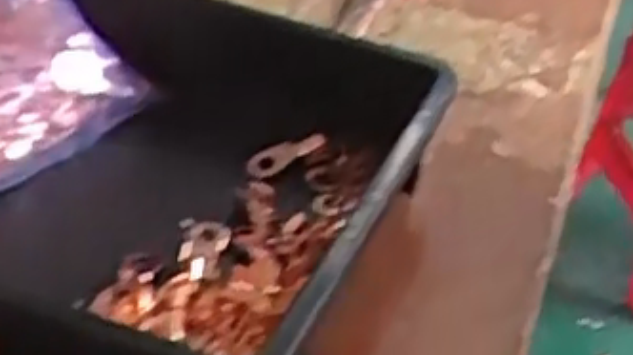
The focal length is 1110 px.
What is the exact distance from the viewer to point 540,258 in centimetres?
54.7

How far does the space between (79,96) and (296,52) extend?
0.114 metres

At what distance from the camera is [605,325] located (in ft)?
4.608

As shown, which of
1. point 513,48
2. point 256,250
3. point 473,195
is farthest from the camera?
point 513,48

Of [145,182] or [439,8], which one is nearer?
[145,182]

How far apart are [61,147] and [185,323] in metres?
0.146

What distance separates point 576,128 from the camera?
63.3 cm

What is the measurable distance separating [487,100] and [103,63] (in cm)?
21.6

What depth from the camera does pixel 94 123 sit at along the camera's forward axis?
581 millimetres

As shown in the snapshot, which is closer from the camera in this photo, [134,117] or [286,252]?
[286,252]

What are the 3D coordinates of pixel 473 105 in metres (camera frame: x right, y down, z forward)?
(0.090, -0.041, 0.629)

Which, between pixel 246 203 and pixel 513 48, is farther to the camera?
pixel 513 48

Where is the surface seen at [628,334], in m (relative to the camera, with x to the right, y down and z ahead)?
(0.393, 0.198, 1.378)

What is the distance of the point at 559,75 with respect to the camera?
2.178 feet

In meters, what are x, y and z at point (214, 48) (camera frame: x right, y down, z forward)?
(-0.055, -0.069, 0.600)

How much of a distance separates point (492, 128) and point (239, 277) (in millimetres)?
195

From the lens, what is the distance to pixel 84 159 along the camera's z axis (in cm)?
57.2

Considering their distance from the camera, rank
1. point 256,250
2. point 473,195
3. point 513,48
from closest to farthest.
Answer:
point 256,250 < point 473,195 < point 513,48

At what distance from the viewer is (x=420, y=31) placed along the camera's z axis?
696 millimetres

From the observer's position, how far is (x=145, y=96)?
602 millimetres

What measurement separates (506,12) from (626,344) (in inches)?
30.11

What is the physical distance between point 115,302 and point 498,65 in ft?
0.964

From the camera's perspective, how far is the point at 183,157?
0.594 metres
